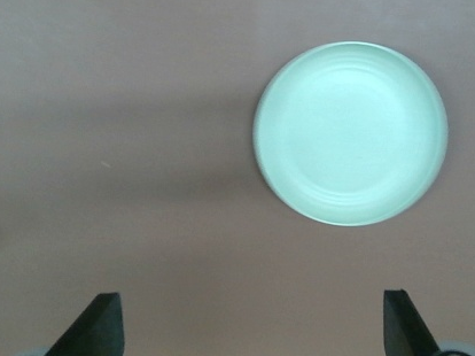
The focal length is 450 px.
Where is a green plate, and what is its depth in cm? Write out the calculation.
Pixel: (352, 126)
Endpoints: (254, 134), (446, 134)
Size in pixels = 446 − 254 = 192 px
Actual size ≈ 23.0 cm
Distance = focal length × actual size ÷ size in pixels = 450 × 23.0 ÷ 192 = 53.9 cm
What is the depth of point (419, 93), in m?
0.53
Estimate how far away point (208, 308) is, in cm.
60.9
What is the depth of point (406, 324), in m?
0.12
